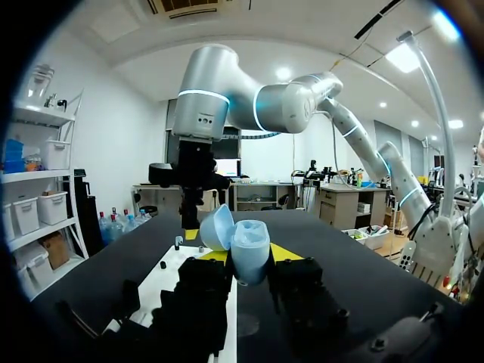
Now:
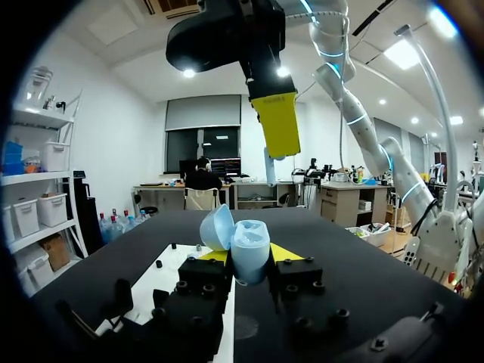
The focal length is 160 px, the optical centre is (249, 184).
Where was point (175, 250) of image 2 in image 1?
[178, 251]
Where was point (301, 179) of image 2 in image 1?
[300, 181]
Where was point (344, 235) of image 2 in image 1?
[342, 238]
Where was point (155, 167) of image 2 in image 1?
hidden
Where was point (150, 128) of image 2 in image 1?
[150, 127]
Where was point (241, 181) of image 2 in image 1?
[241, 182]
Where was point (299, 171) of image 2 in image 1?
[298, 172]
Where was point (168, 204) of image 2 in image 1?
[167, 203]
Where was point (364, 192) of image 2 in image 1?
[363, 194]
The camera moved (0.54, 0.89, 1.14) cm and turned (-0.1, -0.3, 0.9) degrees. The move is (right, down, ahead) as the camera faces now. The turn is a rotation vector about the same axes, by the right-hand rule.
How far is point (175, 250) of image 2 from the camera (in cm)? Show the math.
In image 1: (178, 251)
Lens distortion: too large to triangulate
Depth: about 29.9 cm
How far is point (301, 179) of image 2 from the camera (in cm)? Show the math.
In image 1: (300, 181)
Lens distortion: small
Corrected for the turn = (300, 181) rotated by (0.1, 0.3, -0.9) degrees = (301, 180)
Disparity in y = 180 - 179 = 1 px, too small to triangulate
Depth: about 239.6 cm
